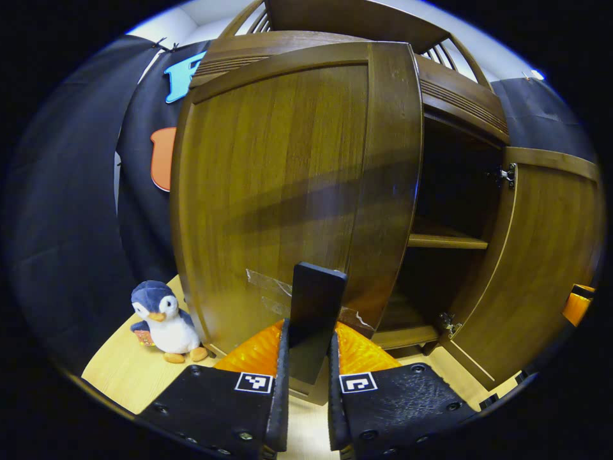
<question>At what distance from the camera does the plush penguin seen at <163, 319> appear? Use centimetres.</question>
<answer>Maybe 28.7 centimetres.</answer>
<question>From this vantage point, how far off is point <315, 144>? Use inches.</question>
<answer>Approximately 4.9 inches.</answer>
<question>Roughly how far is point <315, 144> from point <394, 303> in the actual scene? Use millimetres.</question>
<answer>Somewhere around 526 millimetres.</answer>
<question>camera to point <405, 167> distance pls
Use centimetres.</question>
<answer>Maybe 10.0 centimetres.</answer>
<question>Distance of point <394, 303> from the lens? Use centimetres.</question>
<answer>It's about 49.3 centimetres away.</answer>
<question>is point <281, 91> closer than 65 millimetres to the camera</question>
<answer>no</answer>
